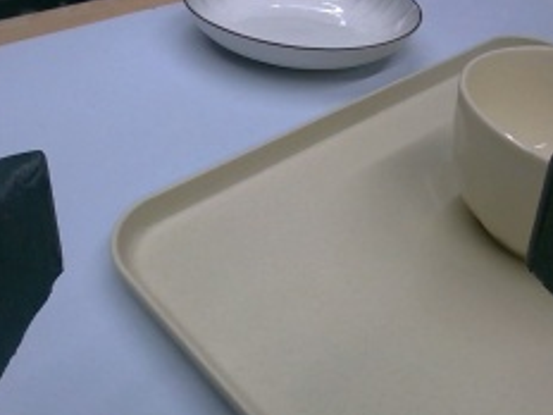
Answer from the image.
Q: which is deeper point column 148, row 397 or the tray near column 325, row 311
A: The tray near column 325, row 311
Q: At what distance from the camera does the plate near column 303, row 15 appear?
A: 44.3 cm
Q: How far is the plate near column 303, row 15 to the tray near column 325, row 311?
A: 31.2 cm
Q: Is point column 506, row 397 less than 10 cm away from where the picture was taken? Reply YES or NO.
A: NO
